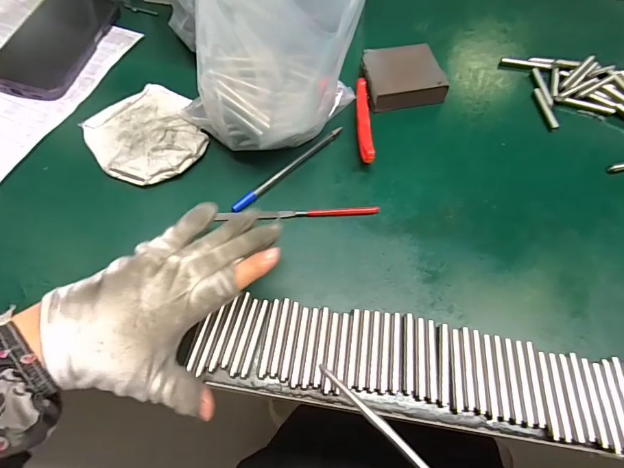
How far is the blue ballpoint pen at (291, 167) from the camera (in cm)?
37.2
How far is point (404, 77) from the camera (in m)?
0.404
